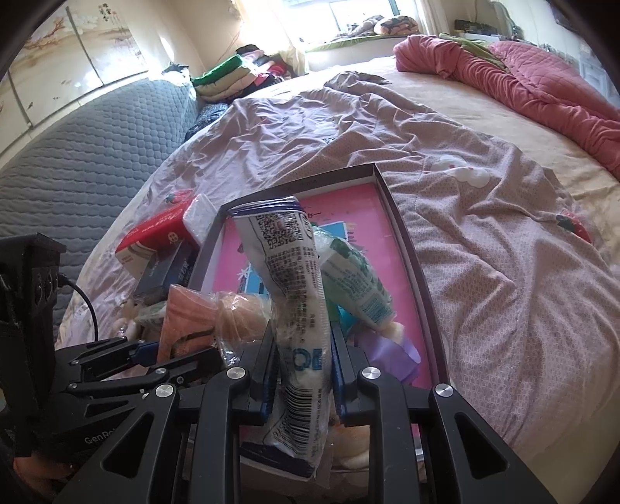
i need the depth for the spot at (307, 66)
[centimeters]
187.2cm, roughly.
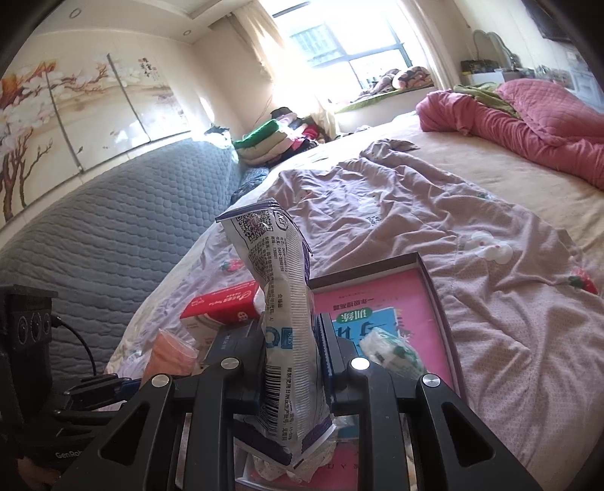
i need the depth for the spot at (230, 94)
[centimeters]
235.6cm, roughly.
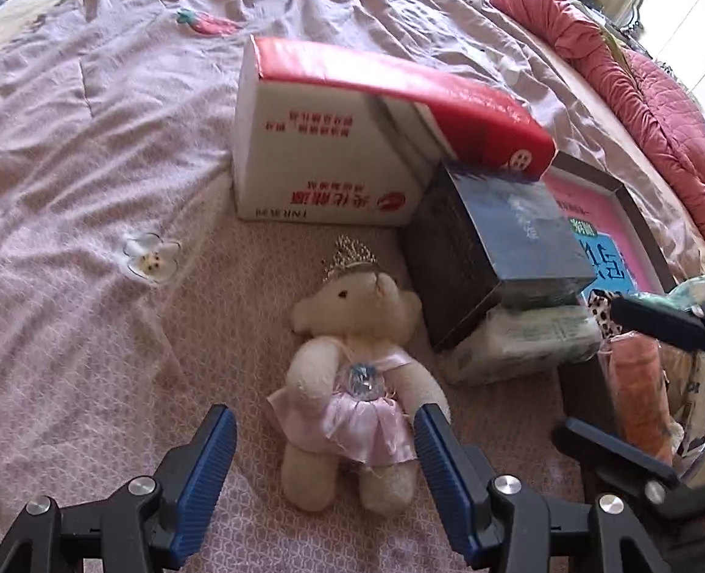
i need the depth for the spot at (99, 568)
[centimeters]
8.4cm, roughly.
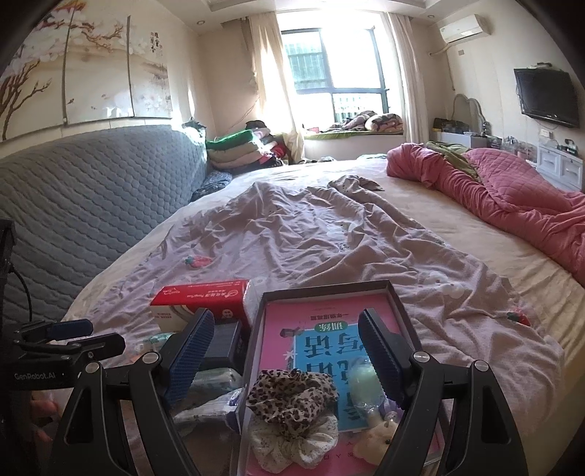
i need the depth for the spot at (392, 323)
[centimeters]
31.2cm, roughly.
